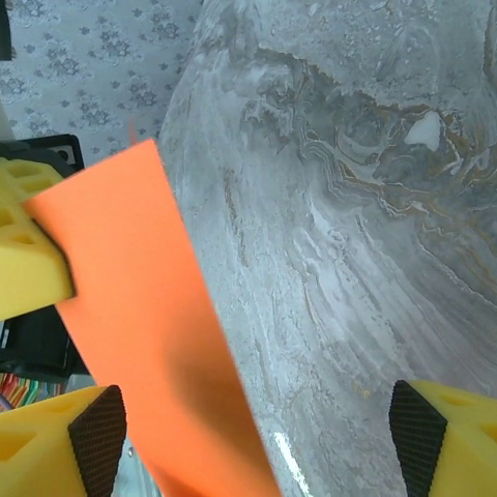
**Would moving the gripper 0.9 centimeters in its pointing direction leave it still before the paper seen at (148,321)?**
yes

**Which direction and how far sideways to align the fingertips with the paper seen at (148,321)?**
left: 2.9 centimeters

